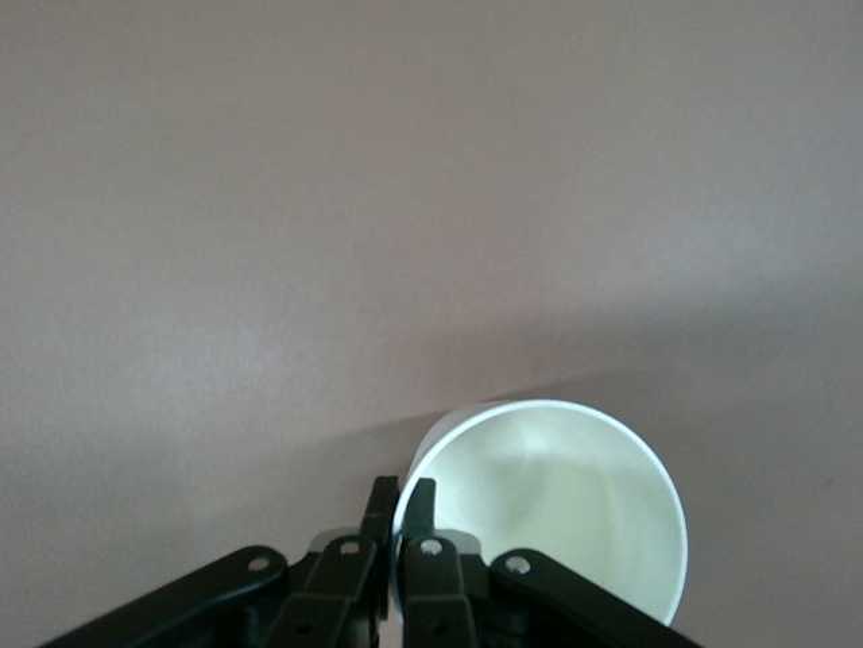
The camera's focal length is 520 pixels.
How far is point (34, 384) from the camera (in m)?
0.23
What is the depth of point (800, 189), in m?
0.24
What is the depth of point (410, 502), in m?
0.15
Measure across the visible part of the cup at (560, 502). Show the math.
Real size ≈ 8.1 cm
Edges: (409, 474), (684, 526)
Size in pixels = sqrt((684 - 409)^2 + (526 - 474)^2) = 280 px
